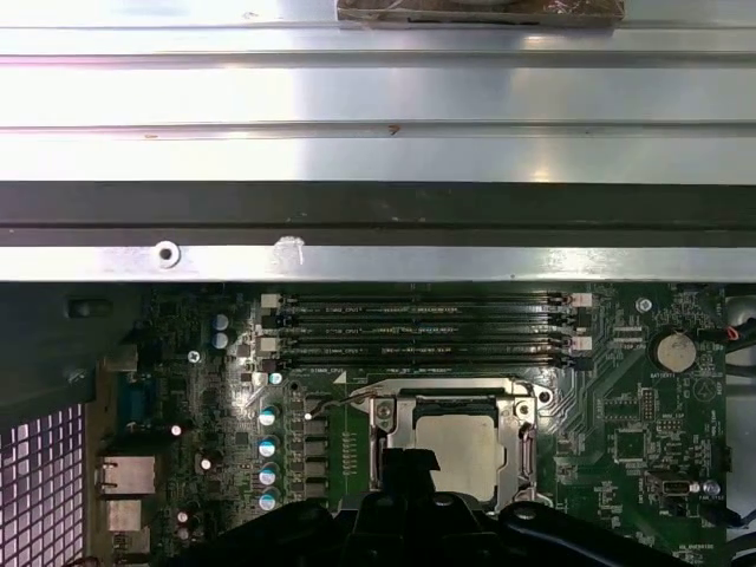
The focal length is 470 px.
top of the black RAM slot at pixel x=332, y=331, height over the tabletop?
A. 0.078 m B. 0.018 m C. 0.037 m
C
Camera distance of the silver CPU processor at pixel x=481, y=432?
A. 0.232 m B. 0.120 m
A
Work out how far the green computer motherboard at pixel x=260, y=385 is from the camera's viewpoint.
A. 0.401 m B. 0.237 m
B
